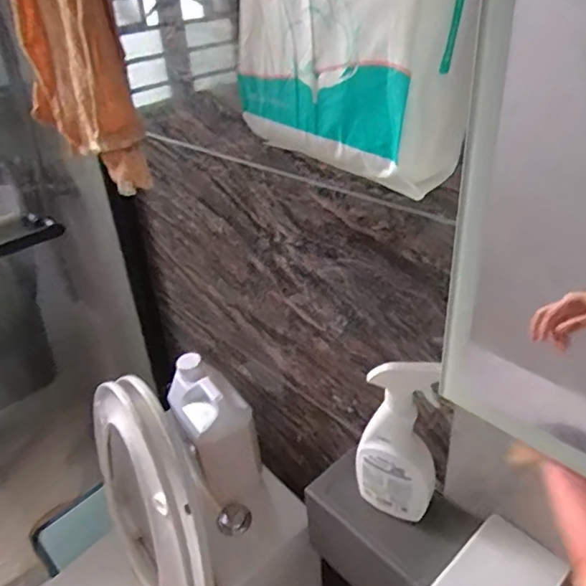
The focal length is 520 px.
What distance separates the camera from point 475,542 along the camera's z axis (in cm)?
65.1

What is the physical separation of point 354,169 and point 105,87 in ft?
1.01

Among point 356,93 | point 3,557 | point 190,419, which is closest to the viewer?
point 356,93

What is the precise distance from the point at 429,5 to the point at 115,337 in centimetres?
158.5

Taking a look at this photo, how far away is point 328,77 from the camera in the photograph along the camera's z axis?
41.2cm

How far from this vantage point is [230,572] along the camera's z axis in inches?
32.66

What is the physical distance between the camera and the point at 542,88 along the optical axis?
1357 mm

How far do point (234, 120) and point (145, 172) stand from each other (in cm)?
16.3

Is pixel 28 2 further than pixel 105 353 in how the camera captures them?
No

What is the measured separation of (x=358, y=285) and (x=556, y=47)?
1.00 m

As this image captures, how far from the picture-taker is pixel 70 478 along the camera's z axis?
1644 mm

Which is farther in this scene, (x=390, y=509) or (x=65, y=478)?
(x=65, y=478)

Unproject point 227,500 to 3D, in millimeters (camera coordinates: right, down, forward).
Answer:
(-120, 366, 935)

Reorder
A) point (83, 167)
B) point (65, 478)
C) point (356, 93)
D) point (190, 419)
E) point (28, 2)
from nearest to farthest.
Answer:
point (356, 93) → point (28, 2) → point (190, 419) → point (83, 167) → point (65, 478)

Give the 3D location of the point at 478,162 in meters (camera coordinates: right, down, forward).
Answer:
(0.118, -0.084, 0.336)

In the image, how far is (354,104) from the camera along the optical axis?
407 millimetres

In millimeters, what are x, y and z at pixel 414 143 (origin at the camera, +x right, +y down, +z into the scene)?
(94, -117, 405)

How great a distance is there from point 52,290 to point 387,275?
120.8 centimetres

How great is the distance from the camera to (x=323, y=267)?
728mm

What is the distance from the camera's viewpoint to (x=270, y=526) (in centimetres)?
86.4

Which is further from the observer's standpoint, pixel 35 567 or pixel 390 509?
pixel 35 567

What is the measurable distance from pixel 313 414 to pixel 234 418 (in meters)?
0.17

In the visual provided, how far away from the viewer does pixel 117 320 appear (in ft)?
5.55
